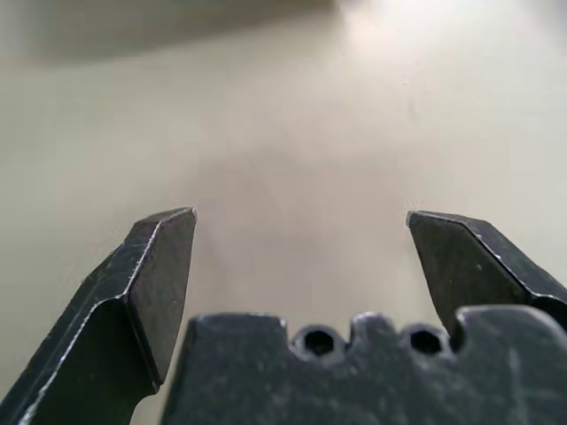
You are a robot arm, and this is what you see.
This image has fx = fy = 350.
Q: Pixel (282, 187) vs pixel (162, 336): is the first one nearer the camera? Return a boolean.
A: false
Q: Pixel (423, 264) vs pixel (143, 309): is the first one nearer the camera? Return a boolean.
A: false
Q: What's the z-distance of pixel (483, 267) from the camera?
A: around 6.8 cm
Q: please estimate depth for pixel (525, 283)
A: around 6.0 cm
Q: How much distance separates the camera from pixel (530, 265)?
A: around 6.5 cm
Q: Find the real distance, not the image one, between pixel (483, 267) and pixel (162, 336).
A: around 6.5 cm
